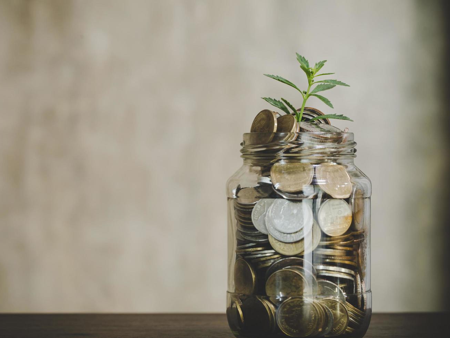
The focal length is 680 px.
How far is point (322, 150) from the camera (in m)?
0.352
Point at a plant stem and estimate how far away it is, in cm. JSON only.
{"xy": [304, 101], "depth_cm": 36.1}
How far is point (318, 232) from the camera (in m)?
0.340
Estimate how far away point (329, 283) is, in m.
0.341
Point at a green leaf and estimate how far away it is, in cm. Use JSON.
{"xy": [331, 117], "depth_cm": 37.0}
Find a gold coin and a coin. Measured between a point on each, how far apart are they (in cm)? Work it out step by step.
Gold coin: at (286, 283), depth ≈ 33.7 cm
Coin: at (290, 263), depth ≈ 33.8 cm
Offset across the image ≈ 1.0 cm
Depth offset = 33.8 - 33.7 = 0.1 cm
Total distance = √(offset across the image² + depth offset²) = √(1.0² + 0.1²) = 1.0 cm
